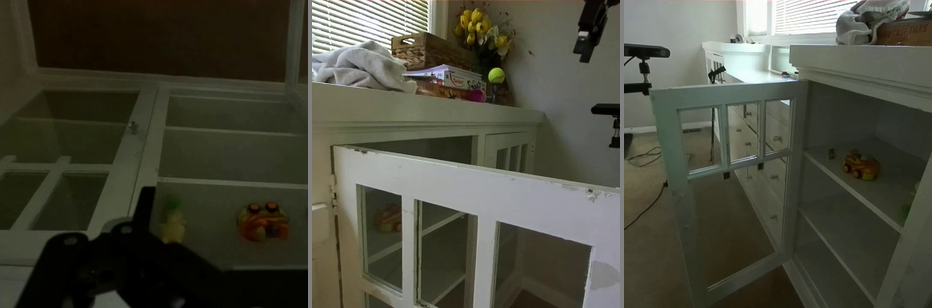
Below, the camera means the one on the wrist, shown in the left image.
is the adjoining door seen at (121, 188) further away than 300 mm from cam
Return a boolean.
True
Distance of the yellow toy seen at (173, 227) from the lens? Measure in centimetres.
73.3 cm
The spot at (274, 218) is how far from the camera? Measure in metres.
0.727 m
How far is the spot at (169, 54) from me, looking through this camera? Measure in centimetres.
130.1 cm
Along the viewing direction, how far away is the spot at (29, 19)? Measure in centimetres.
124.2 cm
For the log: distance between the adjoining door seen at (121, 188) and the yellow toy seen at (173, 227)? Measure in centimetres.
16.9 cm
